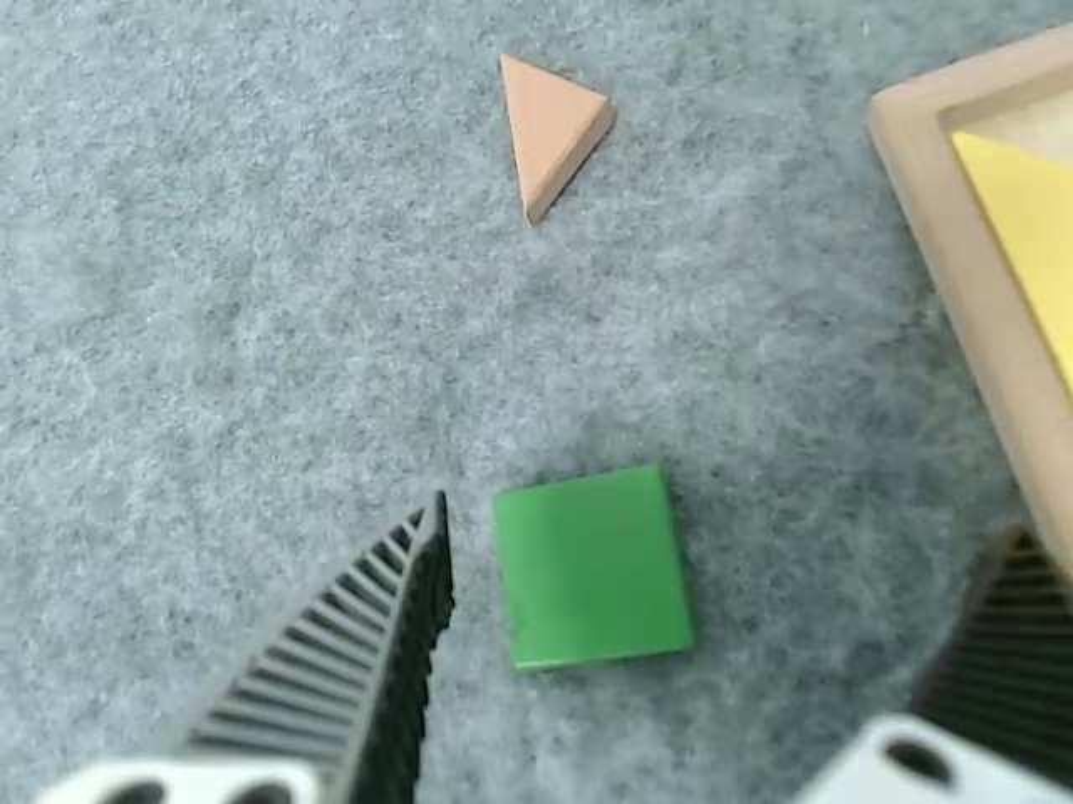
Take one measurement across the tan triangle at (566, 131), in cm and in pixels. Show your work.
Actual size ≈ 2.4 cm
Endpoints: (511, 140), (611, 124)
Size in the image = √((611 - 511)² + (140 - 124)²) = 101 px
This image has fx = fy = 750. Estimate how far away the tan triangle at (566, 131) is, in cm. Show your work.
Depth = focal length × actual size / size in the image = 750 × 2.4 / 101 = 17.8 cm
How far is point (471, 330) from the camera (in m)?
0.176
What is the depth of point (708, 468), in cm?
15.2
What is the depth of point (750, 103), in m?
0.171
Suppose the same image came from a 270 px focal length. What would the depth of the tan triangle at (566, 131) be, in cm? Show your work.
Depth = focal length × actual size / size in the image = 270 × 2.4 / 101 = 6.4 cm
